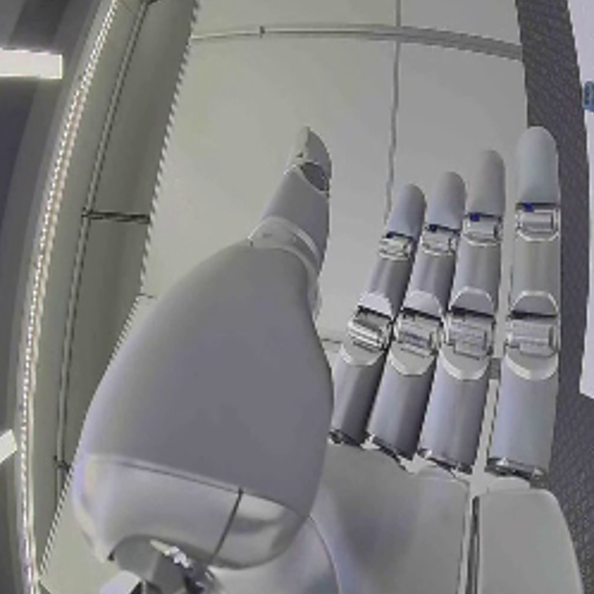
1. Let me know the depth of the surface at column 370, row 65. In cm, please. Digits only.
82.9
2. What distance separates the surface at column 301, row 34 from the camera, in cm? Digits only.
87.6
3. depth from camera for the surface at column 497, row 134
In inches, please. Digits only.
29.3
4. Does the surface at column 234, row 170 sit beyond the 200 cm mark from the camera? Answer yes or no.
no
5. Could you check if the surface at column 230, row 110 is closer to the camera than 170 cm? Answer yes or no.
yes
